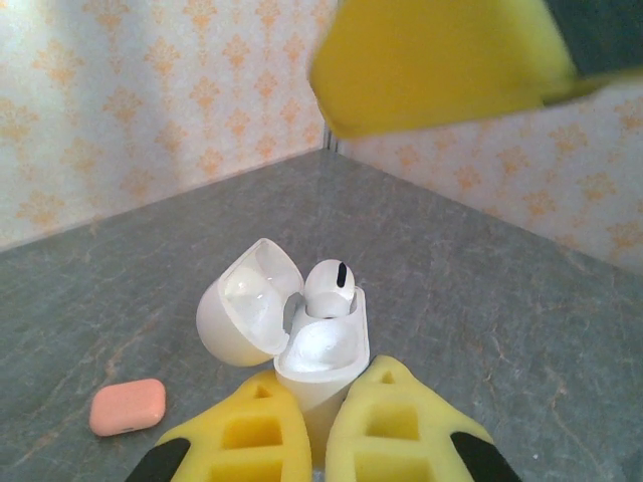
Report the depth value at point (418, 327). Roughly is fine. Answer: roughly 48 cm
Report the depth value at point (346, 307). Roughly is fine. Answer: roughly 11 cm
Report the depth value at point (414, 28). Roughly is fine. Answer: roughly 6 cm
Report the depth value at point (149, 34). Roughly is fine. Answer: roughly 57 cm
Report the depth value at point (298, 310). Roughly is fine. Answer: roughly 11 cm
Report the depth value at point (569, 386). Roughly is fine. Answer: roughly 43 cm
